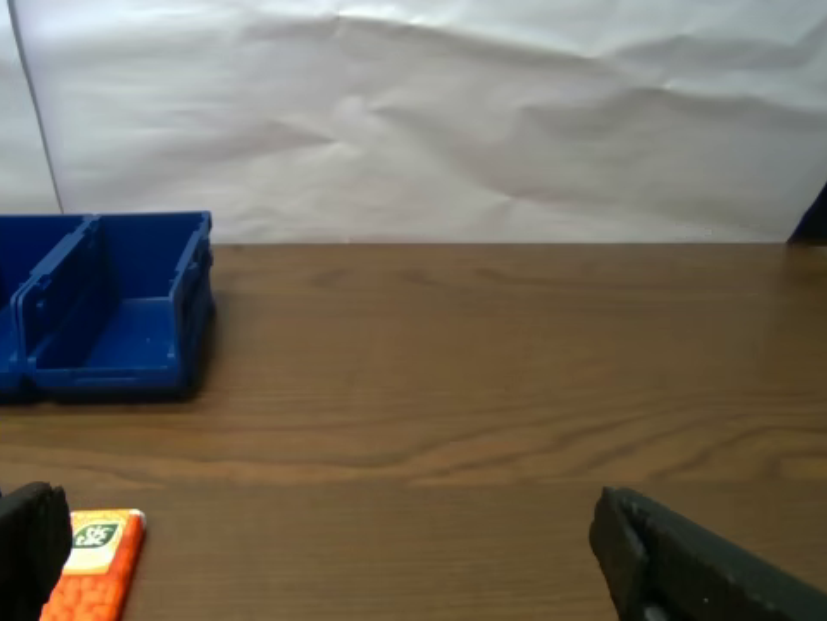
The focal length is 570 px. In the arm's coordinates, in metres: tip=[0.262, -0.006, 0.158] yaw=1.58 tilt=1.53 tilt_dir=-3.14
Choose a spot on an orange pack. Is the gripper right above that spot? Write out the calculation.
Orange pack: pixel (107, 532)
Going straight down, the gripper lands: below the image
Gap right in the image ≈ -0.113 m
Gap up in the image ≈ 0.109 m
Image right, in the arm's axes = (cos(yaw), sin(yaw)) = (cos(1.58), sin(1.58)) = (-0.009, 1.000)
Image up, in the arm's axes = (-sin(yaw), cos(yaw)) = (-1.000, -0.009)
Move = gap right × image right + gap up × image up = -0.113 × (-0.009, 1.000) + 0.109 × (-1.000, -0.009) = (-0.108, -0.114) m
Goal = tip + move = (0.262, -0.006) + (-0.108, -0.114) = (0.154, -0.120) m
Distance to move = √((-0.108)² + (-0.114)²) = 0.157 m
Lined up (within 0.02 m)? 0.157 ≥ 0.02, so no
